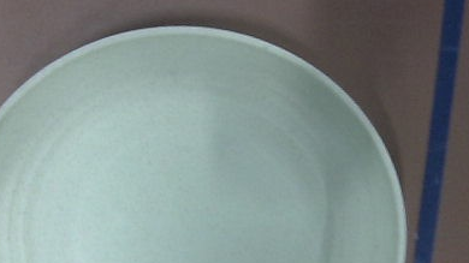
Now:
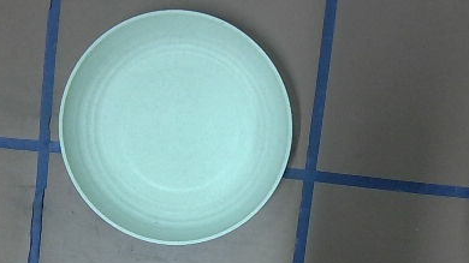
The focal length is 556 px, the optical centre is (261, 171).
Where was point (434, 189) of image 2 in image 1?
out of view
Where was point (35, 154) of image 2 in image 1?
out of view
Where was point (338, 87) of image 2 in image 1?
[466, 135]
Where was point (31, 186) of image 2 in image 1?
out of view
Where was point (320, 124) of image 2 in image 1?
[436, 202]
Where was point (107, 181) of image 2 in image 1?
out of view
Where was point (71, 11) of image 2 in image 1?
out of view
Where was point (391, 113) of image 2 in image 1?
out of view
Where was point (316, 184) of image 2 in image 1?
out of view
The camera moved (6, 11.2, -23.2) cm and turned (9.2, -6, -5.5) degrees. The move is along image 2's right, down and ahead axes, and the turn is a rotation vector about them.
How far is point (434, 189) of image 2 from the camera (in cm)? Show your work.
Match in image 1: out of view, so can't triangulate
Depth by eye ≈ 49.8 cm
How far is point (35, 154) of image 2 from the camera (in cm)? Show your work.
Match in image 1: out of view, so can't triangulate
Depth by eye ≈ 50.8 cm
